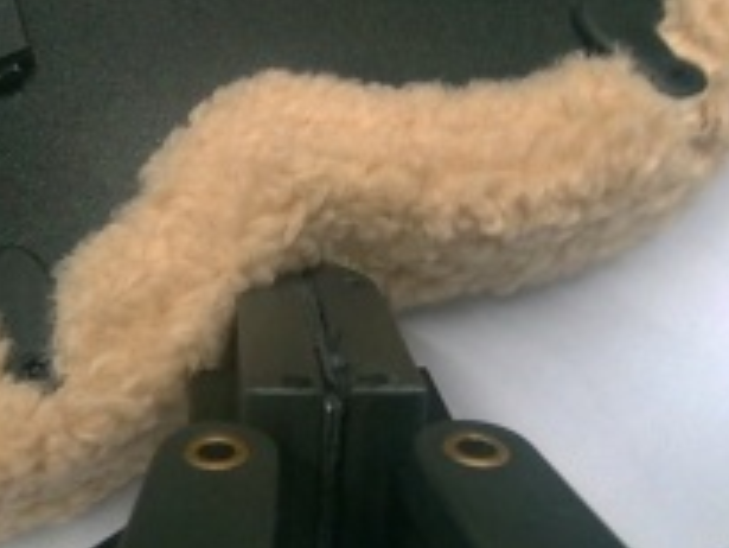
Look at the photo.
> Find the distance between the spot at pixel <286, 311> and the camera. Measure in millimetres.
88 mm.
> Estimate how far from the lens the spot at pixel <410, 517> is. Measure in millimetres.
73 mm.
> Say the depth of the spot at pixel <471, 218>. Measure in millimetres.
113 mm.
> distance from the spot at pixel <556, 464> to the spot at pixel <44, 414>, in millimetres?
70 mm.
> Find how much deeper the spot at pixel <478, 257> is than the spot at pixel <44, 414> in this image. Measure in millimetres.
35 mm.
